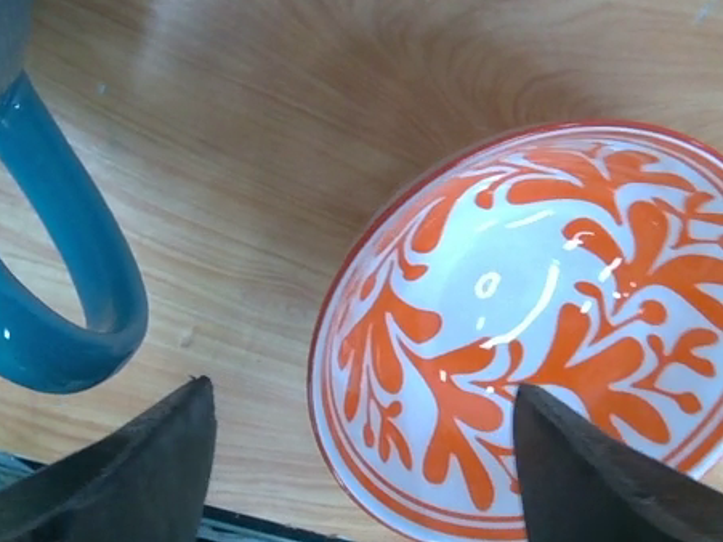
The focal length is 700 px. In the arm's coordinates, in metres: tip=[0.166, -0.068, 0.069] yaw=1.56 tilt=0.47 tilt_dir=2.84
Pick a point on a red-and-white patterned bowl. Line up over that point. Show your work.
Red-and-white patterned bowl: pixel (552, 327)
Going straight down, the gripper lands at: (351, 353)
Offset right in the image ≈ 0.063 m
Offset up in the image ≈ -0.009 m, ignoring height (the point only appears above the landing spot because of the viewpoint)
Image right, in the arm's axes = (cos(yaw), sin(yaw)) = (cos(1.56), sin(1.56)) = (0.011, 1.000)
Image up, in the arm's axes = (-sin(yaw), cos(yaw)) = (-1.000, 0.011)
Move = offset right · image right + offset up · image up = 0.063 · (0.011, 1.000) + (-0.009) · (-1.000, 0.011) = (0.010, 0.063) m
Goal = tip + move = (0.166, -0.068) + (0.010, 0.063) = (0.176, -0.005) m
Distance to move = √(0.010² + 0.063²) = 0.064 m
Already lined up (within 0.02 m)? 0.064 ≥ 0.02, so no
